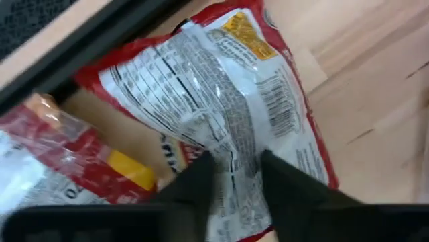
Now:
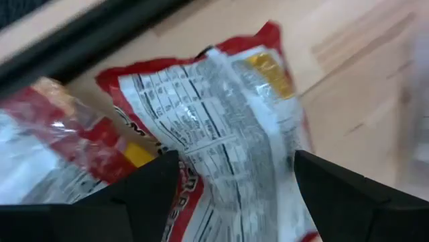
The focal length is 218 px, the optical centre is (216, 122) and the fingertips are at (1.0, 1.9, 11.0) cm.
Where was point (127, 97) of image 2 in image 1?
[109, 91]
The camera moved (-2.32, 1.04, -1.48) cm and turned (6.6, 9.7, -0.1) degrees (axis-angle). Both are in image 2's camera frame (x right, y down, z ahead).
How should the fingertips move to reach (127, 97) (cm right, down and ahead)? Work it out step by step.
Same point in image 1: (109, 91)
Lens distortion: small
Without the rotation = (109, 91) rotated by (-6.6, -9.7, 0.1) degrees = (60, 114)
Shift in x = 60 - 127 = -67 px
Pixels from centre = 60 - 216 = -156 px
Depth = (focal length · move right - pixels from centre · move ahead) / shift = (218 · (-2.32) - (-156) · (-1.48)) / (-67) = (-505.76 - 230.88) / (-67) = -736.64 / (-67) = 11.0 cm
Right of the camera = (x - centre x) · depth / focal length = (127 - 216) · 11.0 / 218 = -4.5 cm
Down from the camera = (y - centre y) · depth / focal length = (97 - 122) · 11.0 / 218 = -1.3 cm
Offset = (right, down, depth) - fingertips = (-4.5, -1.3, 11.0) - (1.0, 1.9, 11.0) = (-5.5, -3.2, 0.0) cm
Between the fingers? no
